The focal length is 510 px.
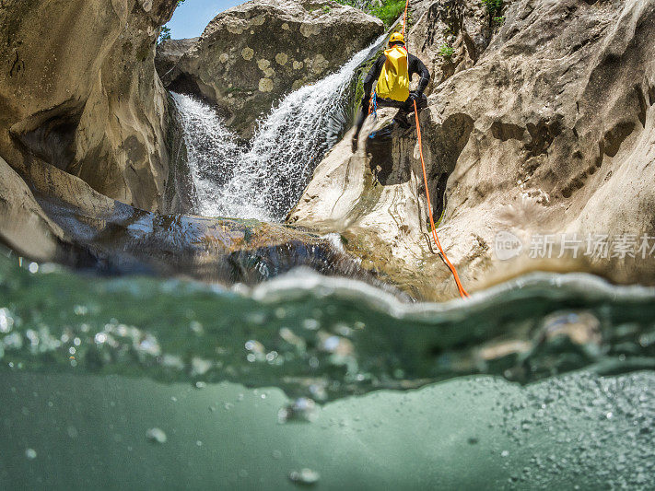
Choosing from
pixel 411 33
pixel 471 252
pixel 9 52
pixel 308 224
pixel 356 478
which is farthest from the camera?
pixel 411 33

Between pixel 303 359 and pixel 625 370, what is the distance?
2.35 meters

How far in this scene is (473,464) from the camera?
3.70 m

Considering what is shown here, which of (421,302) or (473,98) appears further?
(473,98)

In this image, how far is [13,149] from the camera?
503 centimetres

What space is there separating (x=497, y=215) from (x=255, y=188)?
5417mm

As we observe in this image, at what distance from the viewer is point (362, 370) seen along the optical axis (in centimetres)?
373

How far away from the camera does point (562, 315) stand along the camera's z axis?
3609 mm

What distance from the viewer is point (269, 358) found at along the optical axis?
3.82 meters

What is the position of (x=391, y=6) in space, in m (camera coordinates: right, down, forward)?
(1.45, -5.35, 11.54)

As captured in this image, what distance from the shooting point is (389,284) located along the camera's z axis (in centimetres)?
521

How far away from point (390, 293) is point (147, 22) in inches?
225

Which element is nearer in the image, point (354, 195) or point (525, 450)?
point (525, 450)

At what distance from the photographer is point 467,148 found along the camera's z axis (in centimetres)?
704

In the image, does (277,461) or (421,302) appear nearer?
(277,461)

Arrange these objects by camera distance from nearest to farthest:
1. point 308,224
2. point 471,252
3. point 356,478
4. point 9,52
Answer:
point 356,478 → point 9,52 → point 471,252 → point 308,224

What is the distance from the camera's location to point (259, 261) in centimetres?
501

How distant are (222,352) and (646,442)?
316 centimetres

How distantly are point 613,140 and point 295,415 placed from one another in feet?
13.7

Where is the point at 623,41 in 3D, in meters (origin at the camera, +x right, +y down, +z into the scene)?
(3.07, -2.11, 5.32)

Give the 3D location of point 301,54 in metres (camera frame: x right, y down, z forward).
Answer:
(-0.57, -4.23, 11.41)

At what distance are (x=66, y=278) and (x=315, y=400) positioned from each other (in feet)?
6.72

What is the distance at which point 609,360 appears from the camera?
3.68m
